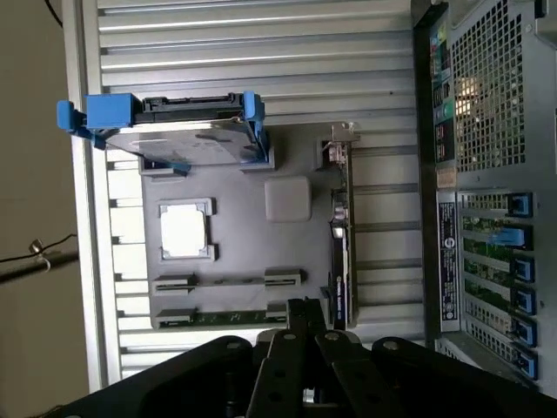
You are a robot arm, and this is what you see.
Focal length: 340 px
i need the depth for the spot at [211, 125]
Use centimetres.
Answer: 20.5
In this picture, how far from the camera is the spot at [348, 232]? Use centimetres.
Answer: 27.5
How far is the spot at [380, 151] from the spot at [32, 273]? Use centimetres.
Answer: 52.8
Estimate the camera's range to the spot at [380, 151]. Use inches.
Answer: 13.9
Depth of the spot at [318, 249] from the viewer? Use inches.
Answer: 13.7
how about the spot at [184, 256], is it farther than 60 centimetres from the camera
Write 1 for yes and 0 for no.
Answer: 0
